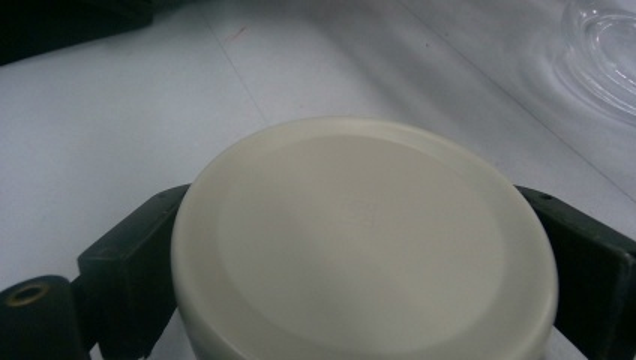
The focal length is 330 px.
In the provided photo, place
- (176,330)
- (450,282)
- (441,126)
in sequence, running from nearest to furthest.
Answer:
(450,282), (176,330), (441,126)

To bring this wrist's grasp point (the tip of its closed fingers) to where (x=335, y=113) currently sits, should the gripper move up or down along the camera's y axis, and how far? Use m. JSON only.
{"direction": "up", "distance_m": 0.033}

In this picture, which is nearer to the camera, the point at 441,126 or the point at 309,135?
the point at 309,135

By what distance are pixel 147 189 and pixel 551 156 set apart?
0.147m

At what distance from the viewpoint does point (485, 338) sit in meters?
0.055

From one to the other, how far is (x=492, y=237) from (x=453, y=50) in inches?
4.35

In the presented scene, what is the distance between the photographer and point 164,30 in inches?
6.42

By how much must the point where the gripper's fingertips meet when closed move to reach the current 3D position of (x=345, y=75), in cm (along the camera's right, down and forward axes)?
(0.4, -5.2, 3.1)

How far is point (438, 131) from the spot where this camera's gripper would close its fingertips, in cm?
4.8

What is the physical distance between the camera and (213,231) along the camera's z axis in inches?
2.64

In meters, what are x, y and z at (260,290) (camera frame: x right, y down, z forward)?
(-0.010, 0.020, 0.059)

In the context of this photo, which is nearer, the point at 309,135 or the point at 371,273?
the point at 371,273

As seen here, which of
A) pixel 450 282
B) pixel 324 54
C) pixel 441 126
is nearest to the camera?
pixel 450 282

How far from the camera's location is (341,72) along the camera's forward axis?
0.144 metres

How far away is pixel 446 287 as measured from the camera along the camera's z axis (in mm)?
61

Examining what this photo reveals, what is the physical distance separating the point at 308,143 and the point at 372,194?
0.022 metres

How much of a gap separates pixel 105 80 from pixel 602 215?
20.2 cm

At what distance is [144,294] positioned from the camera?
0.213 ft

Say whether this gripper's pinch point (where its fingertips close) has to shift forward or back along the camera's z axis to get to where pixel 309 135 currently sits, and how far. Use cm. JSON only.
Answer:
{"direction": "back", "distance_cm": 2.6}

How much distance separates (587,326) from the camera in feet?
0.218

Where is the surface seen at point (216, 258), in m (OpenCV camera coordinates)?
(-0.020, 0.015, 0.063)

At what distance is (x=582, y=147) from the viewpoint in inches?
4.70

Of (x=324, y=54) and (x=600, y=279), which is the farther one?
(x=324, y=54)

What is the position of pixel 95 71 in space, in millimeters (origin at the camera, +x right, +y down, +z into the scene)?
(-103, -50, 150)

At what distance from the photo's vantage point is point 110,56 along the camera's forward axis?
6.09 inches

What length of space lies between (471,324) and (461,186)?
0.105ft

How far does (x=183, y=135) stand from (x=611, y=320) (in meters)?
0.136
